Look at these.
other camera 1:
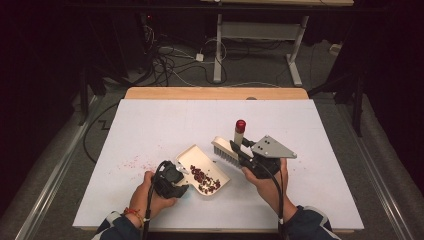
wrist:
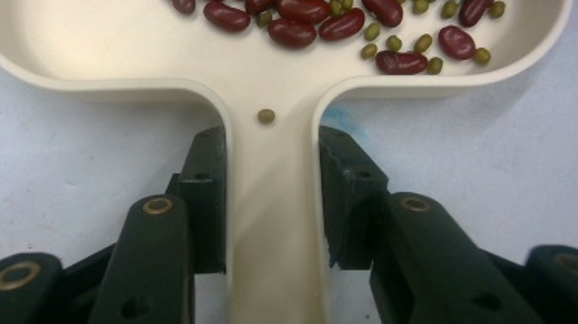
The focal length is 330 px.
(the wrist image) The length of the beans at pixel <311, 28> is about 0.6 inches.
